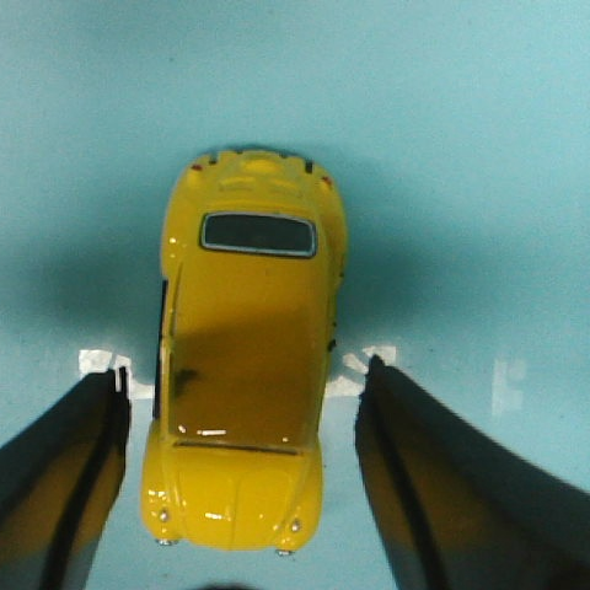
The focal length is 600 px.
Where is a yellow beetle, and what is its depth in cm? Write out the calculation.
Pixel: (253, 236)
Edge pixels: (228, 548), (262, 150)
Apparent size = √((262 - 228)² + (548 - 150)²) = 399 px
Physical size ≈ 9.7 cm
Distance from the camera = focal length · physical size / apparent size = 600 · 9.7 / 399 = 14.6 cm
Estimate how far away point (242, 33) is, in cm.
16.8
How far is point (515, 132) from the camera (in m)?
0.171
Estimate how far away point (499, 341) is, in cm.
17.8
